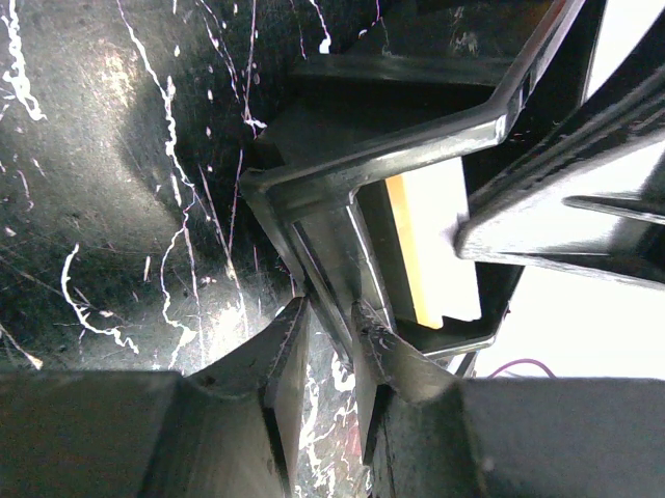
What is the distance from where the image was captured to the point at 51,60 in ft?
0.281

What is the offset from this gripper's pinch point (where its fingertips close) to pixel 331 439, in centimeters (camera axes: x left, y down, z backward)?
(-0.1, 10.2, -11.3)

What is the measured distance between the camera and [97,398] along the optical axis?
32mm

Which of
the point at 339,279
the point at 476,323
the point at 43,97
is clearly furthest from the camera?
the point at 476,323

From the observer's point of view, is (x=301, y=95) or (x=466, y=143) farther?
(x=301, y=95)

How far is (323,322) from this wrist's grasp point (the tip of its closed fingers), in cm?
0.8

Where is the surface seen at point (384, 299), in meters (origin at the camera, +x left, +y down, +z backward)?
(-0.018, 0.016, -0.142)

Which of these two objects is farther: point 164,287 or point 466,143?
point 164,287

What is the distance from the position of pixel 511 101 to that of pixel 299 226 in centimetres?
6.3

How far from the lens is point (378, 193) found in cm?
11.7

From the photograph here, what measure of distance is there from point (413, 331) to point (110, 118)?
0.134 meters

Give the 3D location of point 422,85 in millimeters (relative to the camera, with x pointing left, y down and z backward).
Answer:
(-25, -47, -113)

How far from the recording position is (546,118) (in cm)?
22.7

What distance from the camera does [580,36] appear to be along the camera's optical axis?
7.60 inches

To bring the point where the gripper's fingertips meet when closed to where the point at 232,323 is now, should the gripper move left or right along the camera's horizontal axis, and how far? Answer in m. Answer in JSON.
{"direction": "left", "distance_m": 0.037}

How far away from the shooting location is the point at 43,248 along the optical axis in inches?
3.72

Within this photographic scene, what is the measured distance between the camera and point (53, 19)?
0.276 ft

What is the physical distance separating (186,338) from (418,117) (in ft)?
0.338

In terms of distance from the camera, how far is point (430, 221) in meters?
0.123

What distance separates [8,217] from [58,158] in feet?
0.055

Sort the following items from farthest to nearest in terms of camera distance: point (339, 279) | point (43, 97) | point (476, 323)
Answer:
point (476, 323)
point (339, 279)
point (43, 97)

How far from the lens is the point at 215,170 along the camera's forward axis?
0.421 ft

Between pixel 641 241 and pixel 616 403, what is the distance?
0.136 m

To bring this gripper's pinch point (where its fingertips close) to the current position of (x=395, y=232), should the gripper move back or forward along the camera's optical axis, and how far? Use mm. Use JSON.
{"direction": "back", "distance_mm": 22}

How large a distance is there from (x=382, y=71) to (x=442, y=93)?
0.076ft

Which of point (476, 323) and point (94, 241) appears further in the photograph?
point (476, 323)

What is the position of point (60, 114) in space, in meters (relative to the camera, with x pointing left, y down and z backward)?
(0.061, -0.031, -0.090)
